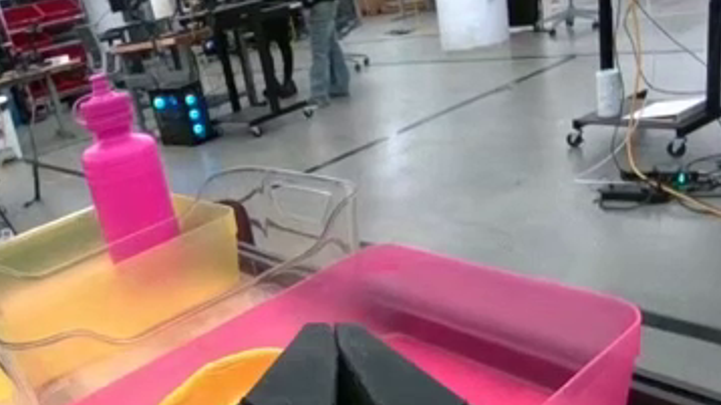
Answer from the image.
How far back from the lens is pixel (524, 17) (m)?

6.56 meters.

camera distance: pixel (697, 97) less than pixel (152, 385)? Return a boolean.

False

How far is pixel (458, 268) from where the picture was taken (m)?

0.42 meters.

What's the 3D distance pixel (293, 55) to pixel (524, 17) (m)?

2.49 meters.

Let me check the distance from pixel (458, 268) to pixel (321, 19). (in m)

4.85 meters.

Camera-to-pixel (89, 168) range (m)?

0.58 meters.

